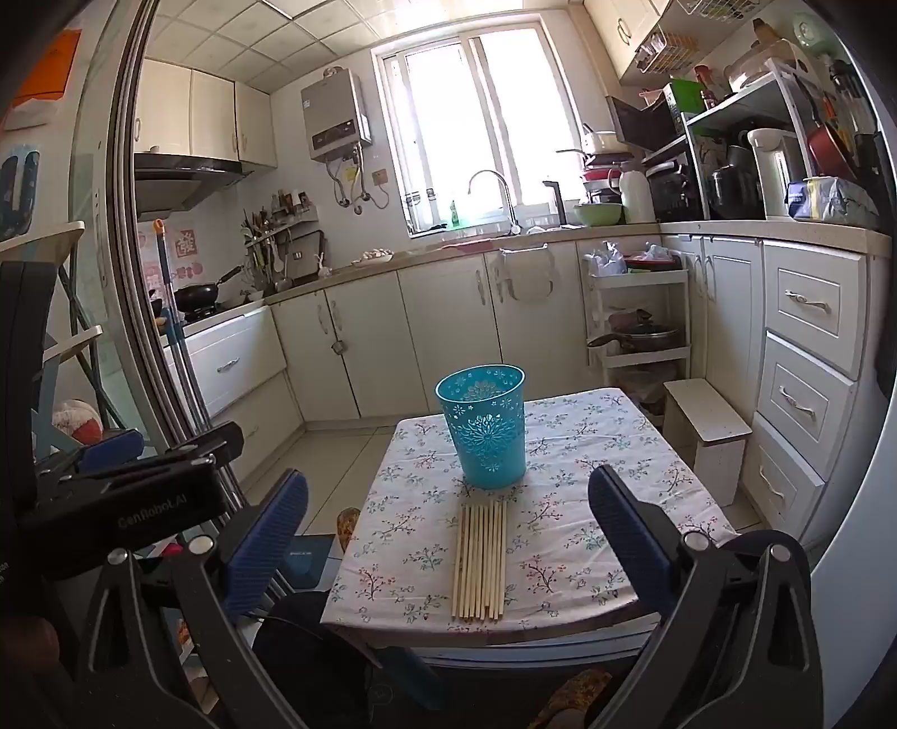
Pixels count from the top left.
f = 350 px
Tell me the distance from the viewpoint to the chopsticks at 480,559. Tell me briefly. 37.1 cm from the camera.
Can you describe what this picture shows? Two dark gripper arms reach toward a small table with a floral cloth, where a blue basket stands behind a row of thin wooden sticks in a kitchen with cream cabinets.
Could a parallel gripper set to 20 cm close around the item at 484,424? yep
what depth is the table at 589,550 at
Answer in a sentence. The camera is 34.2 cm from the table at 589,550.
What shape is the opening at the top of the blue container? The opening at the top is round.
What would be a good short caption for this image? Grippers at a kitchen table
